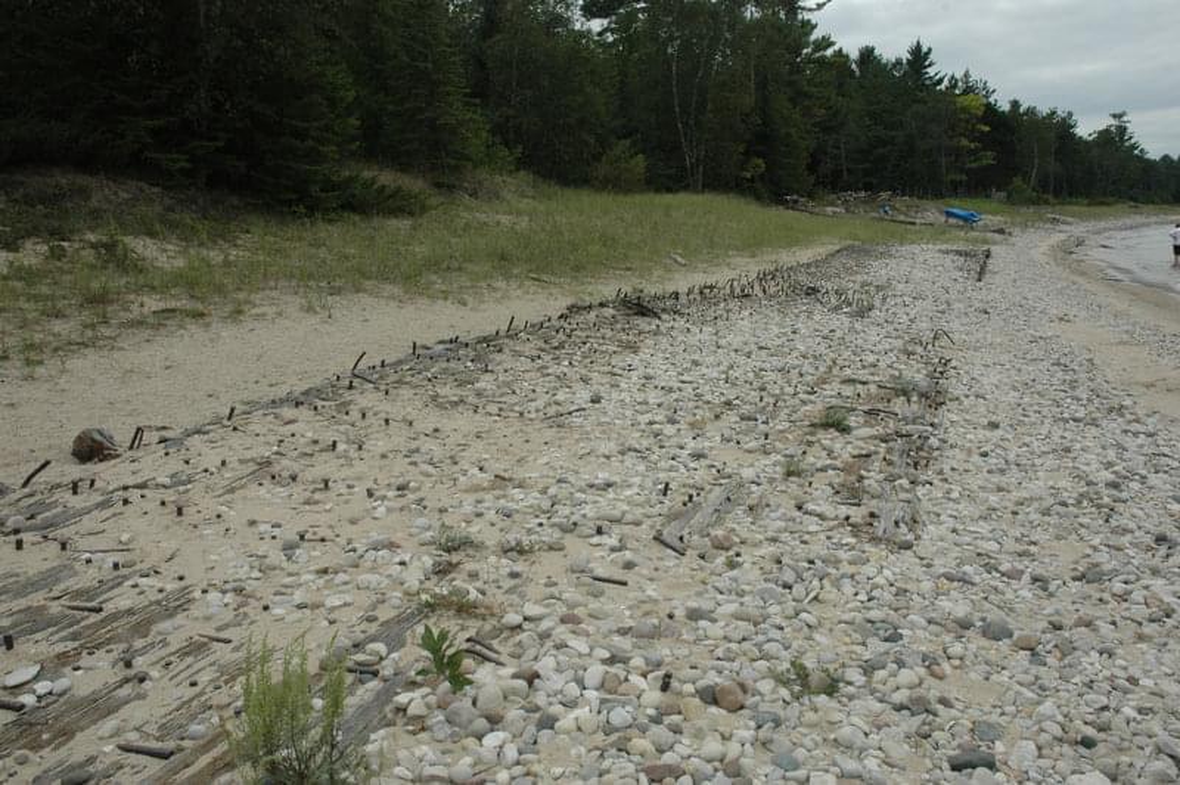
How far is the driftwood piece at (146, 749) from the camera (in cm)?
356.1
